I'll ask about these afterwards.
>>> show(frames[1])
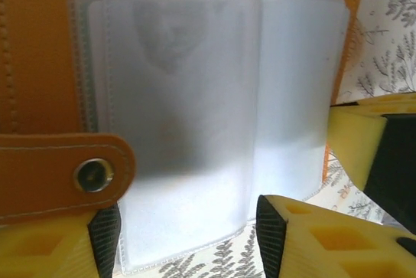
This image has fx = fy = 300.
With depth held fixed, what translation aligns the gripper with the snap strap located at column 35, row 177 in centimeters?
Left by 3.6 cm; up by 2.6 cm
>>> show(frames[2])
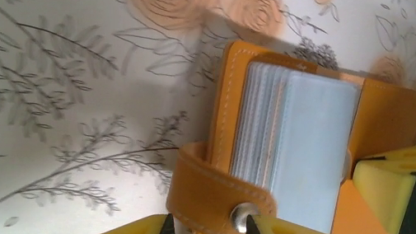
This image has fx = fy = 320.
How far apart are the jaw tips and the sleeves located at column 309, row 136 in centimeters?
6.6 cm
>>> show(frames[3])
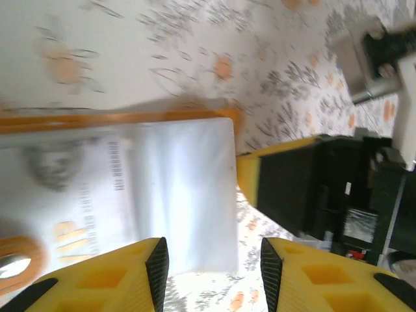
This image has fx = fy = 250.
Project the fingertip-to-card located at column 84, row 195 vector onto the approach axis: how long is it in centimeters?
2.9 cm
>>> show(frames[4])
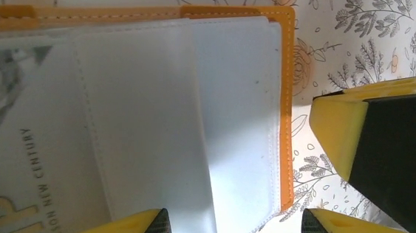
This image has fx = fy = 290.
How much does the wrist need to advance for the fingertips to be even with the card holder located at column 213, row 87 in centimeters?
3.1 cm
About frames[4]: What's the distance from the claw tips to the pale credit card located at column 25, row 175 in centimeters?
6.3 cm
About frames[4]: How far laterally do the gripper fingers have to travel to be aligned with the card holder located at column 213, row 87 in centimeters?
Left by 0.8 cm
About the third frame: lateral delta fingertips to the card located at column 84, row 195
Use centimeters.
Left by 6.1 cm
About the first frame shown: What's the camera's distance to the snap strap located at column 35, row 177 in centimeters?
6.9 cm
